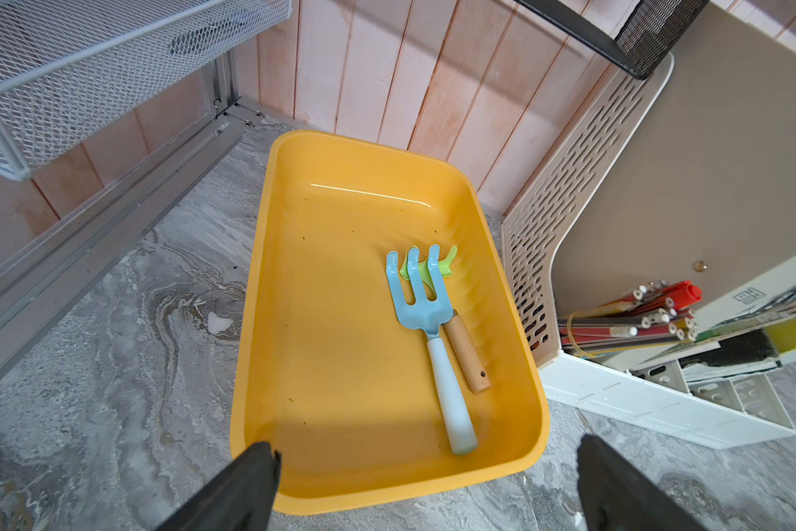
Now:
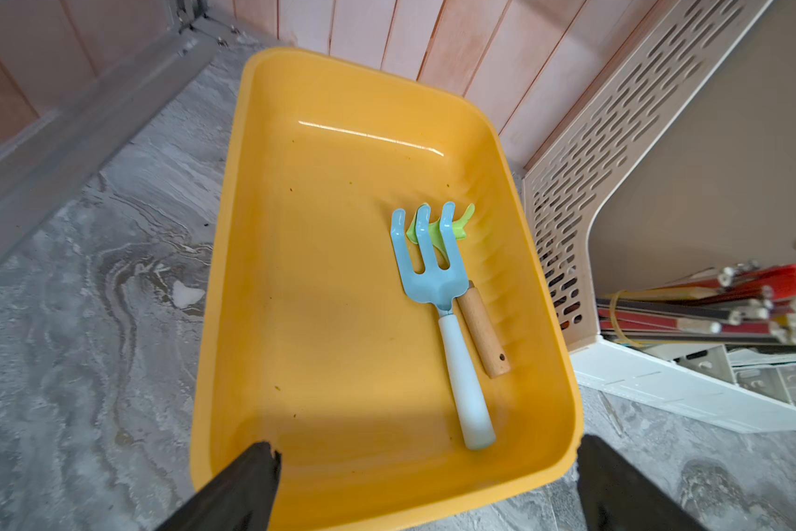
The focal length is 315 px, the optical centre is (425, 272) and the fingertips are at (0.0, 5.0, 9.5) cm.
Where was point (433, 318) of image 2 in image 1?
[423, 342]
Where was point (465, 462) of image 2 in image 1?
[451, 464]
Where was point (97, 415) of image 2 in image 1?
[146, 419]
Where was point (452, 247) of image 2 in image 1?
[439, 282]
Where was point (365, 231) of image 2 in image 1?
[364, 270]
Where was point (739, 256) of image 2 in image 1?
[654, 278]
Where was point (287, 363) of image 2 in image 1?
[299, 379]
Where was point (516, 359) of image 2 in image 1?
[495, 376]
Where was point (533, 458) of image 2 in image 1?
[509, 456]
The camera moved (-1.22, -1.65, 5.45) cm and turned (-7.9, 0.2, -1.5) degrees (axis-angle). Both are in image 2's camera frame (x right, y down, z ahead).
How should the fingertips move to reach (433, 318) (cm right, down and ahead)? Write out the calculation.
Match in image 1: (423, 342)
Lens distortion: small, but non-square pixels can throw off triangulation
Depth by eye ≈ 29.4 cm
Right of the camera ≈ 0.7 cm
Down from the camera ≈ 4.0 cm
From the fingertips = (right, down, depth) - fingertips = (0.7, 4.0, 29.4) - (0.0, 5.0, 9.5) = (0.7, -1.0, 19.9) cm
Is that point where the fingertips would close? no
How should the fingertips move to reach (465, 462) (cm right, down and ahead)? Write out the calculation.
Match in image 1: (451, 464)
Lens distortion: small
Without the rotation = (451, 464) rotated by (7.9, -0.2, 1.5) degrees = (444, 409)
Parallax in y = 409 - 462 = -53 px
Pixels from centre = 409 - 272 = 137 px
Depth = (focal length × move down - pixels from centre × move ahead) / parallax = (315 × (-1.65) - 137 × 5.45) / (-53) = (-519.75 - 746.65) / (-53) = -1266.4 / (-53) = 23.9 cm
Right of the camera ≈ 3.1 cm
Down from the camera ≈ 13.5 cm
From the fingertips = (right, down, depth) - fingertips = (3.1, 13.5, 23.9) - (0.0, 5.0, 9.5) = (3.1, 8.5, 14.4) cm
Is that point where the fingertips would close? no
